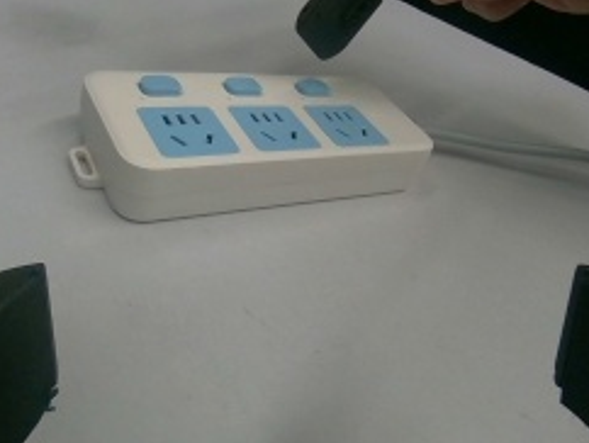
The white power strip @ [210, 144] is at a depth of 214 millimetres.
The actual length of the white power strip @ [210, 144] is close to 165 millimetres.
